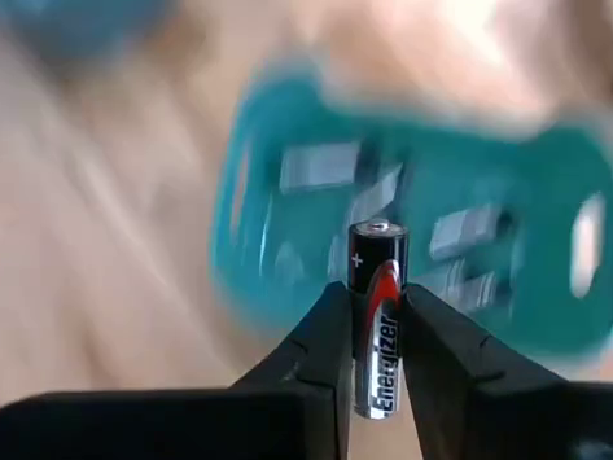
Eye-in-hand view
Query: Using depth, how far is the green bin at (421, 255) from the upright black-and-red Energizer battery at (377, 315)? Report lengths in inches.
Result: My estimate is 5 inches.
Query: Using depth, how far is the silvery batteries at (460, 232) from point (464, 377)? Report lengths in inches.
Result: My estimate is 6 inches.
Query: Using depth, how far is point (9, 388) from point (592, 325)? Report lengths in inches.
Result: My estimate is 10 inches.
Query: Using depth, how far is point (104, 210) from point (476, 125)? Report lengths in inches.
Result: My estimate is 8 inches.
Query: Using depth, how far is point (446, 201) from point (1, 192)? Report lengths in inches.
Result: My estimate is 9 inches.
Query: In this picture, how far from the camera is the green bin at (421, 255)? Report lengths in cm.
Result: I'd say 20 centimeters.
